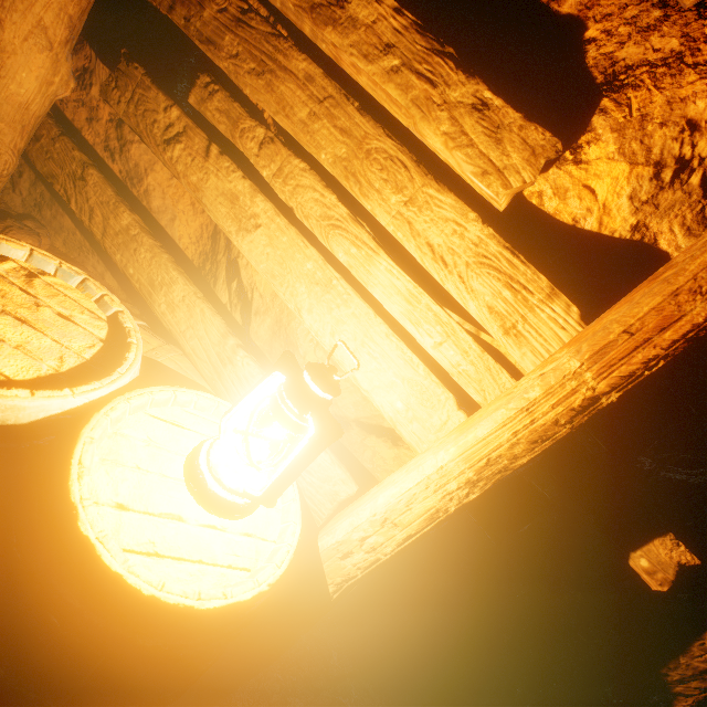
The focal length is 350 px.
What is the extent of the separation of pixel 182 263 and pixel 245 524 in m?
2.10

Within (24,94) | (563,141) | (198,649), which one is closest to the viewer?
(198,649)

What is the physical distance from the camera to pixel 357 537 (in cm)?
111

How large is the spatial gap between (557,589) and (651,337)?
1324 mm

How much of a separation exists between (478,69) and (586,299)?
0.96 m

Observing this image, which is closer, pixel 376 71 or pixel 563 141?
pixel 563 141

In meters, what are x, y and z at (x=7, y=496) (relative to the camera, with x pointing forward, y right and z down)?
(0.77, -0.76, 0.31)

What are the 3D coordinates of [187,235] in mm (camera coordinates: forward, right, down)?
(2412, -1134, -803)

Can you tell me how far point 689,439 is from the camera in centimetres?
118

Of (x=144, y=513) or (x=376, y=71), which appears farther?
(x=376, y=71)

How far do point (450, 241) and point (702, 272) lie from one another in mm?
656

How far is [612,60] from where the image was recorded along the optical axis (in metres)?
1.12

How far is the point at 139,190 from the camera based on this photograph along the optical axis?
7.79 feet

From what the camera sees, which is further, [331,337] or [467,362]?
[331,337]

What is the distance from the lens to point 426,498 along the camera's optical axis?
3.39 ft

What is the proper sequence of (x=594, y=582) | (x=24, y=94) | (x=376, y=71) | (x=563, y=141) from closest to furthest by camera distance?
1. (x=563, y=141)
2. (x=376, y=71)
3. (x=594, y=582)
4. (x=24, y=94)

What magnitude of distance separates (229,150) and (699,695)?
3445mm

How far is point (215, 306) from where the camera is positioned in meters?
2.22

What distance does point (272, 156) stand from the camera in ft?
4.72

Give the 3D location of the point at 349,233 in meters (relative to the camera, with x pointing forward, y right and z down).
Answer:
(1.35, -0.01, -0.46)

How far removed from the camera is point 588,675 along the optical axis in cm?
157

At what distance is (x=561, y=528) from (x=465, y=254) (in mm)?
1193

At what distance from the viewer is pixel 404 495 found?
1.04 meters
